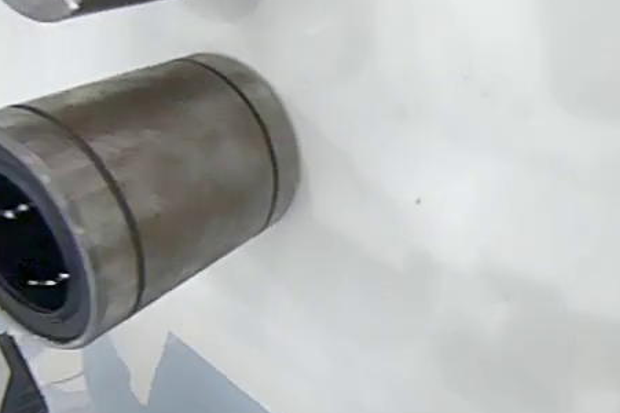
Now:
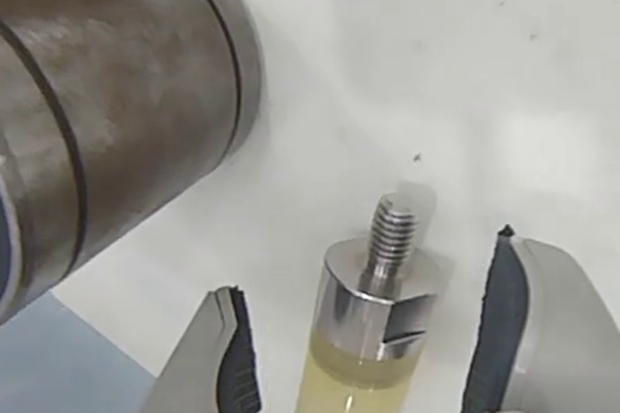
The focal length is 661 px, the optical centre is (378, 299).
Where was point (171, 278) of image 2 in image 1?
[255, 316]
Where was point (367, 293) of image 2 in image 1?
moved
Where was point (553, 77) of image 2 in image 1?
[507, 127]
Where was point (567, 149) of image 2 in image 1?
[530, 184]
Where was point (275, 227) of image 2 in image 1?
[323, 269]
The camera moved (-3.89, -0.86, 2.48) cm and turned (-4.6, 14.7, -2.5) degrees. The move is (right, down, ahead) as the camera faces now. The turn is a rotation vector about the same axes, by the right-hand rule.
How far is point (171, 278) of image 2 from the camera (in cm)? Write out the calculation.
Same point in image 1: (255, 316)
Lens distortion: small
Corrected for the turn = (255, 316) rotated by (4.6, -14.7, 2.5) degrees = (66, 252)
Shift in x = 66 - 171 = -105 px
Pixels from centre = 66 - 378 = -312 px
Depth = (focal length * move right - pixels from centre * move ahead) / shift = (661 * (-3.89) - (-312) * 2.48) / (-105) = (-2571.29 - (-773.76)) / (-105) = -1797.53 / (-105) = 17.1 cm
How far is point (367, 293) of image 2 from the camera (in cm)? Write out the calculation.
Same point in image 1: it moved, so can't triangulate
Depth by eye ~ 12.6 cm
